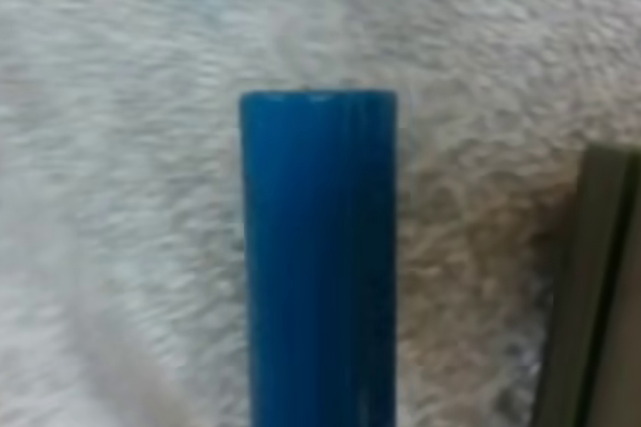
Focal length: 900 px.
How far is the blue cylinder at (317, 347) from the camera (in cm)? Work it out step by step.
Physical size ≈ 1.4 cm
Endpoints: (250, 347), (394, 347)
Apparent size = 394 − 250 = 144 px
Distance = focal length × physical size ÷ apparent size = 900 × 1.4 ÷ 144 = 8.8 cm
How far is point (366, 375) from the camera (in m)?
0.088
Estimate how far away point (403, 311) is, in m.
0.132
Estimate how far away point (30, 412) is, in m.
0.143
